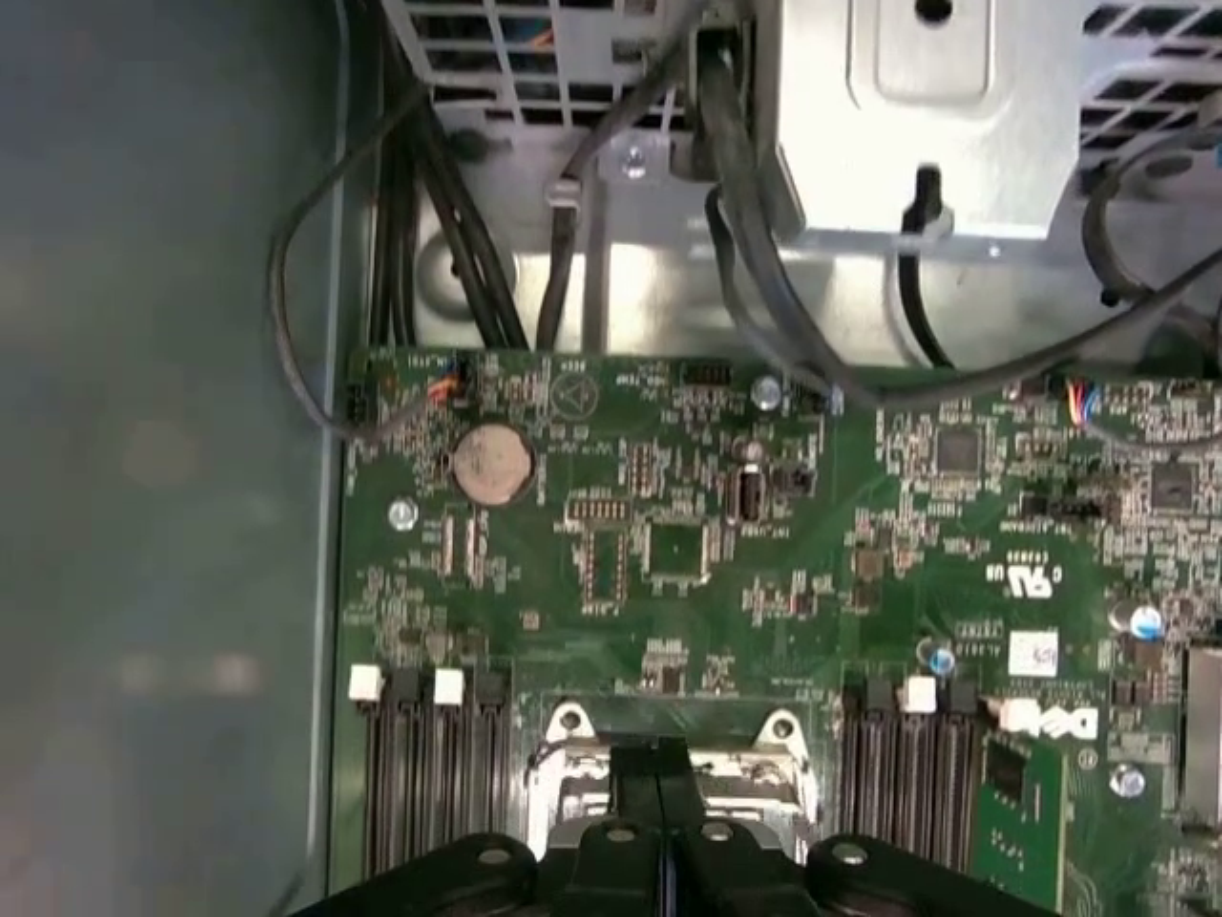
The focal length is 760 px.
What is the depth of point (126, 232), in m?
0.11
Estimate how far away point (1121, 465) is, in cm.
20.0
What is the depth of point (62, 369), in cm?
9.4
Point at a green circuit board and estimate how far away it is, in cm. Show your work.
Position in the image: (684, 545)
Opposite edges: (340, 615), (1185, 650)
Apparent size = sqrt((1185 - 340)^2 + (650 - 615)^2) = 846 px
Real size: about 22.5 cm
Distance from the camera = focal length * real size / apparent size = 760 * 22.5 / 846 = 20.2 cm
